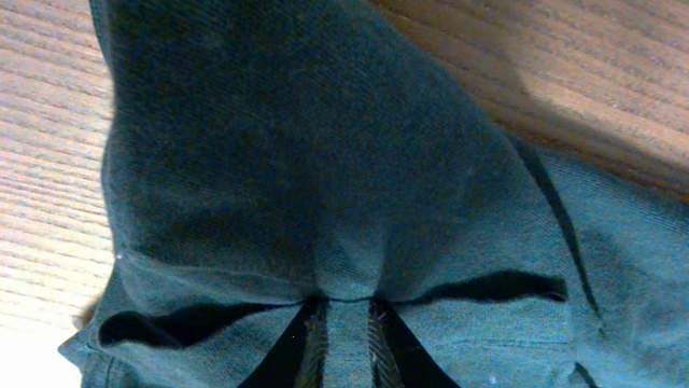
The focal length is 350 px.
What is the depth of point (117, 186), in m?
0.08
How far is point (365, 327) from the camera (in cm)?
11.0
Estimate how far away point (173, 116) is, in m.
0.07
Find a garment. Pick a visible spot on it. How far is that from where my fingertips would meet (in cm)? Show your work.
Where the fingertips would meet: pixel (342, 318), depth: about 9.5 cm
Garment: pixel (357, 240), depth: about 9.1 cm
Ahead = object depth - fingertip depth = 9.1 - 9.5 = -0.4 cm
Right of the fingertips: about 0.4 cm
Down from the fingertips: about -2.2 cm
Distance = sqrt(ahead^2 + right^2 + down^2) = sqrt((-0.4)^2 + 0.4^2 + (-2.2)^2) = 2.3 cm
